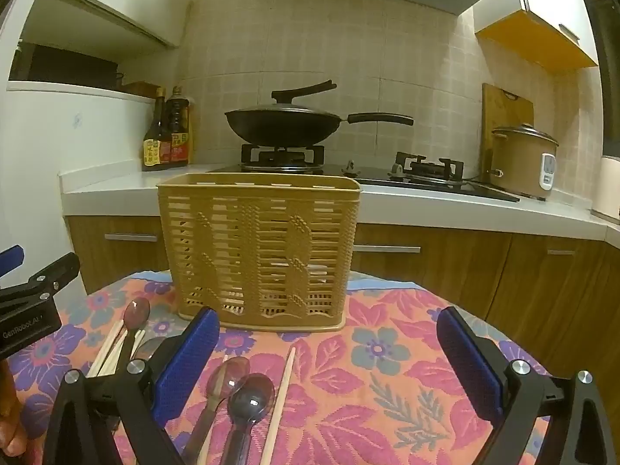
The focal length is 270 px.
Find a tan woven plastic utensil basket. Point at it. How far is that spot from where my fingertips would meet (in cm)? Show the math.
Where the fingertips would meet: pixel (333, 312), depth ≈ 12.9 cm
Tan woven plastic utensil basket: pixel (260, 248), depth ≈ 22.4 cm
Ahead = object depth − fingertip depth = 22.4 − 12.9 = 9.5 cm
Right of the fingertips ≈ -6.1 cm
Down from the fingertips ≈ -2.8 cm
Straight-line distance = √(ahead² + right² + down²) = √(9.5² + (-6.1)² + (-2.8)²) = 11.6 cm
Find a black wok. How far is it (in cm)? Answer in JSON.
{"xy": [282, 125], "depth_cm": 56.8}
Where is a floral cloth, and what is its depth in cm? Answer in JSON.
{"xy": [380, 433], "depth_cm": 15.4}
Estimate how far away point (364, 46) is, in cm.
82.0
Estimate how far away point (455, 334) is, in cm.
8.9
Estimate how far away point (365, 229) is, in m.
0.44
